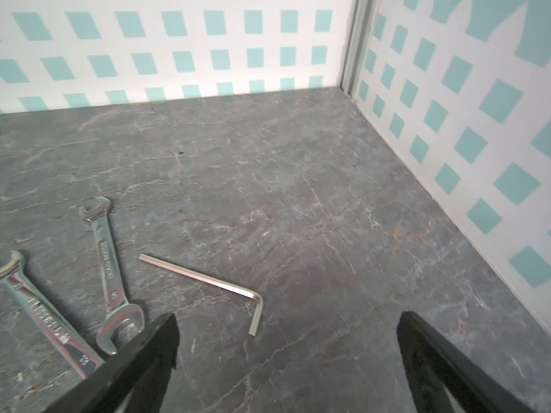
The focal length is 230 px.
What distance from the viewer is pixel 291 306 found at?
0.18m

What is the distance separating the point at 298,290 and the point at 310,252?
1.39 inches

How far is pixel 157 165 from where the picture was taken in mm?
287

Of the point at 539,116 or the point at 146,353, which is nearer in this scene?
the point at 146,353

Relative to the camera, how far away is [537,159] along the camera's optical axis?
194 millimetres

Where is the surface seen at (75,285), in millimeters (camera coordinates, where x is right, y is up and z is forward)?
(-160, -59, 198)

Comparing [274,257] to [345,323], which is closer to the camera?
[345,323]

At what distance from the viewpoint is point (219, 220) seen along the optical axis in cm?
23.7

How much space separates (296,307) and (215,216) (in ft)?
0.38

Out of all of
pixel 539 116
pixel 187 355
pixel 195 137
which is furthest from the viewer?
pixel 195 137

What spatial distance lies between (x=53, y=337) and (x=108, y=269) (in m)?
0.05

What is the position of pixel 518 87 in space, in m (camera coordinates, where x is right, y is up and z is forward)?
(0.226, 0.104, 0.197)

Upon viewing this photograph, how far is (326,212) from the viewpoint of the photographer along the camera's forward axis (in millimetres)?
241

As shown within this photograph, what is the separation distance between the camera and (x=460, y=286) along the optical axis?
0.629 feet

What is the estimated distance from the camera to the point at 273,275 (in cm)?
20.0

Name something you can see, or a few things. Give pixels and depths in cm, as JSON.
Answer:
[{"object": "hex key", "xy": [207, 277], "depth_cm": 19.5}]

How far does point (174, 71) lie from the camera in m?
0.40

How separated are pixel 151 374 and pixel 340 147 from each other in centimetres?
29.3
